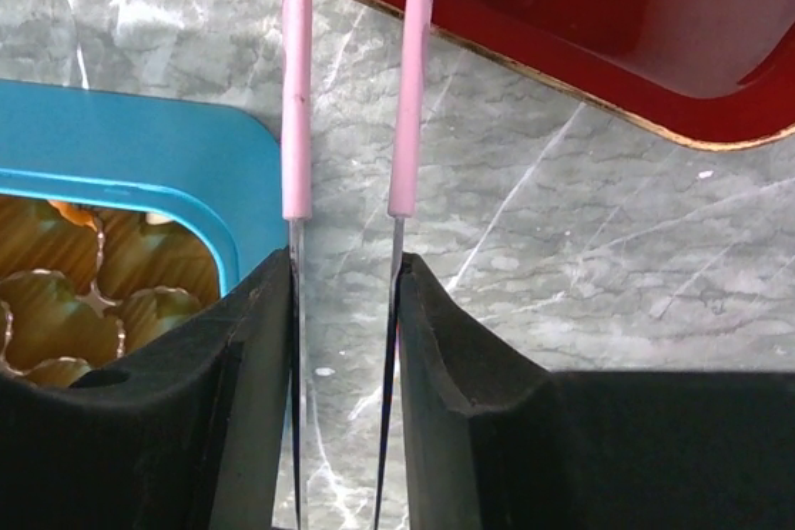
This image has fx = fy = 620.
Query: Right or left: which direction should I push the teal tin located at [175, 158] to widen its gap from the photo's centre line?
Result: Left.
Query: Which way should I slide the picture under the crop box to centre the teal tin located at [175, 158], left or right?
Result: Right.
